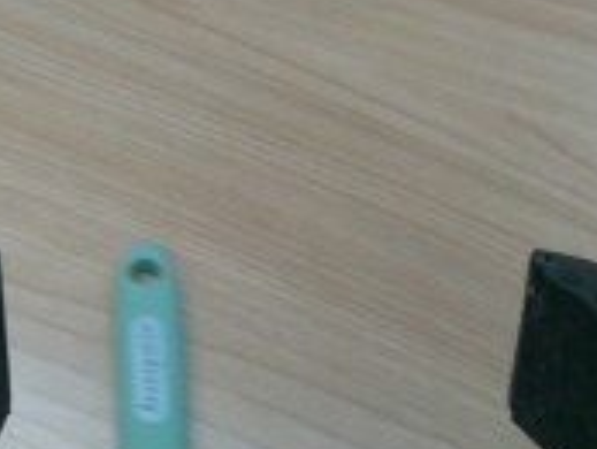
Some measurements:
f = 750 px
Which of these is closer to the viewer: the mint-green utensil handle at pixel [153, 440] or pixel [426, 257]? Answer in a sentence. Out of the mint-green utensil handle at pixel [153, 440] and pixel [426, 257], closest to the camera is the mint-green utensil handle at pixel [153, 440].
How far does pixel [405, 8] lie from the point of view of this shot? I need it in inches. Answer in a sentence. The camera sees pixel [405, 8] at a depth of 9.5 inches.
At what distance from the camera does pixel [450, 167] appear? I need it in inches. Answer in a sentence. Looking through the camera, pixel [450, 167] is about 8.2 inches away.
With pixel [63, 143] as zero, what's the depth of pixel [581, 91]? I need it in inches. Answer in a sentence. Behind pixel [63, 143], at a greater camera distance, sits pixel [581, 91], by 1.3 inches.
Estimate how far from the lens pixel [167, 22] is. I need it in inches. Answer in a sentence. Measured from the camera, pixel [167, 22] is 8.9 inches away.
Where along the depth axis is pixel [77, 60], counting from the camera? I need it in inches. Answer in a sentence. The depth of pixel [77, 60] is 8.4 inches.
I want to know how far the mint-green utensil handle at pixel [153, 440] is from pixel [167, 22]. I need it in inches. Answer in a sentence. The Euclidean distance from the mint-green utensil handle at pixel [153, 440] to pixel [167, 22] measures 5.0 inches.
